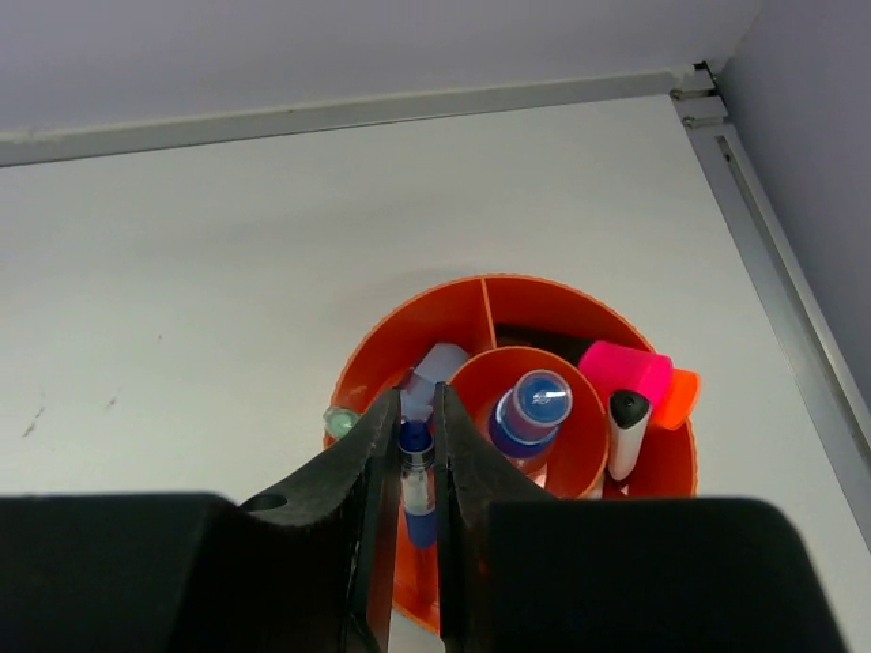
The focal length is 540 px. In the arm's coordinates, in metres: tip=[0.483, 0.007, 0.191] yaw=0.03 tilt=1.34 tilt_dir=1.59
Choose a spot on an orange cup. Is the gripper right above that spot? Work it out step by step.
Orange cup: pixel (408, 324)
Going straight down, the gripper lands at: (424, 498)
Error right in the picture ≈ -0.006 m
Error up in the picture ≈ 0.060 m
Picture right, in the arm's axes = (cos(yaw), sin(yaw)) = (cos(0.03), sin(0.03)) = (1.000, 0.030)
Picture up, in the arm's axes = (-sin(yaw), cos(yaw)) = (-0.030, 1.000)
Move = error right · picture right + error up · picture up = -0.006 · (1.000, 0.030) + 0.060 · (-0.030, 1.000) = (-0.008, 0.060) m
Target = tip + move = (0.483, 0.007) + (-0.008, 0.060) = (0.475, 0.067) m
Distance to move = √((-0.008)² + 0.060²) = 0.061 m
Lined up (within 0.02 m)? 0.061 ≥ 0.02, so no
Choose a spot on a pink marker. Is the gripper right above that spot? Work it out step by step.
Pink marker: pixel (623, 370)
Going straight down, the gripper lands at: (424, 498)
Error right in the picture ≈ 0.077 m
Error up in the picture ≈ 0.028 m
Picture right, in the arm's axes = (cos(yaw), sin(yaw)) = (cos(0.03), sin(0.03)) = (1.000, 0.030)
Picture up, in the arm's axes = (-sin(yaw), cos(yaw)) = (-0.030, 1.000)
Move = error right · picture right + error up · picture up = 0.077 · (1.000, 0.030) + 0.028 · (-0.030, 1.000) = (0.076, 0.030) m
Target = tip + move = (0.483, 0.007) + (0.076, 0.030) = (0.559, 0.037) m
Distance to move = √(0.076² + 0.030²) = 0.082 m
Lined up (within 0.02 m)? 0.082 ≥ 0.02, so no
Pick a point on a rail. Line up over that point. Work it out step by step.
Rail: pixel (783, 293)
Going straight down, the gripper lands at: (424, 498)
Error right in the picture ≈ 0.244 m
Error up in the picture ≈ 0.134 m
Picture right, in the arm's axes = (cos(yaw), sin(yaw)) = (cos(0.03), sin(0.03)) = (1.000, 0.030)
Picture up, in the arm's axes = (-sin(yaw), cos(yaw)) = (-0.030, 1.000)
Move = error right · picture right + error up · picture up = 0.244 · (1.000, 0.030) + 0.134 · (-0.030, 1.000) = (0.240, 0.141) m
Target = tip + move = (0.483, 0.007) + (0.240, 0.141) = (0.723, 0.148) m
Distance to move = √(0.240² + 0.141²) = 0.278 m
Lined up before moving (within 0.02 m)? 0.278 ≥ 0.02, so no
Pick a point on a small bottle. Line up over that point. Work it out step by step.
Small bottle: pixel (415, 493)
Going straight down, the gripper lands at: (424, 498)
Error right in the picture ≈ -0.001 m
Error up in the picture ≈ -0.025 m
Picture right, in the arm's axes = (cos(yaw), sin(yaw)) = (cos(0.03), sin(0.03)) = (1.000, 0.030)
Picture up, in the arm's axes = (-sin(yaw), cos(yaw)) = (-0.030, 1.000)
Move = error right · picture right + error up · picture up = -0.001 · (1.000, 0.030) + (-0.025) · (-0.030, 1.000) = (0.000, -0.025) m
Target = tip + move = (0.483, 0.007) + (0.000, -0.025) = (0.483, -0.018) m
Distance to move = √(0.000² + (-0.025)²) = 0.025 m
Lined up before moving (within 0.02 m)? 0.025 ≥ 0.02, so no
